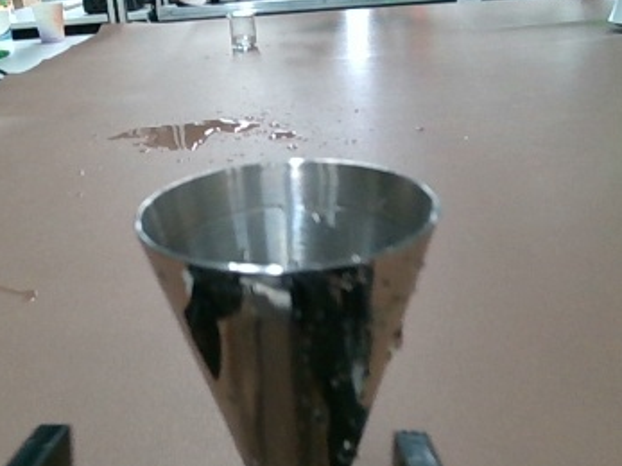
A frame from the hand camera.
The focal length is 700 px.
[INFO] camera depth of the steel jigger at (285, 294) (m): 0.090
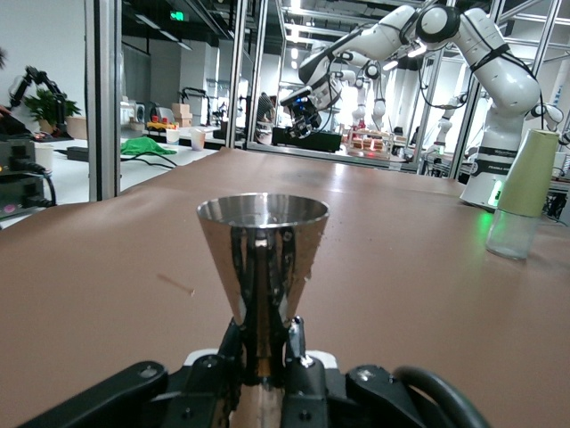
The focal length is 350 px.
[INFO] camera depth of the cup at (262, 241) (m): 0.101
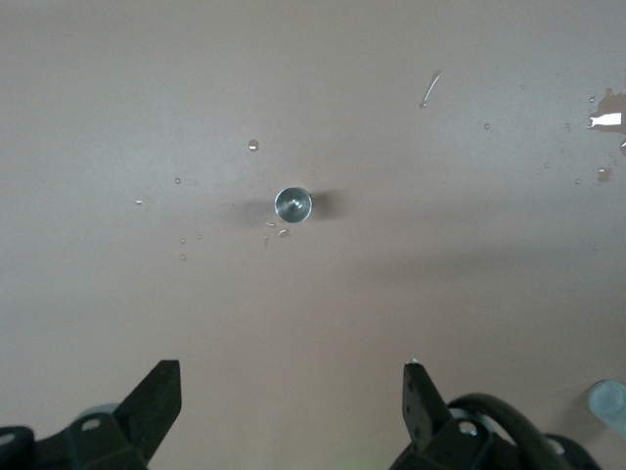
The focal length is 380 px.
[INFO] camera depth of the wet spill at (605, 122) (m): 0.599
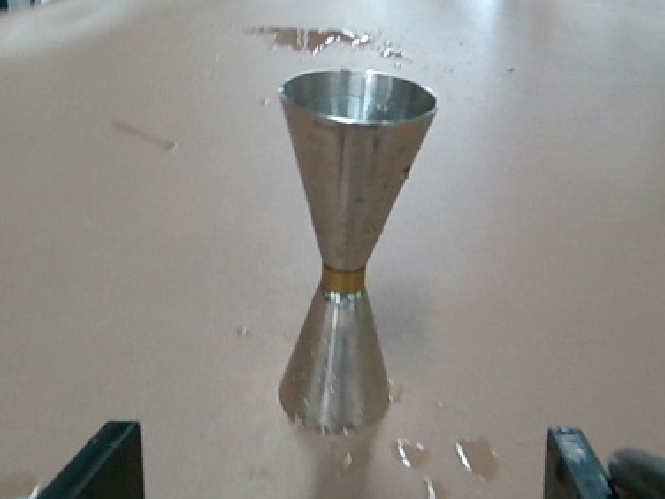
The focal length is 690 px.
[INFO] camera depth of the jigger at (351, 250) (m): 0.220
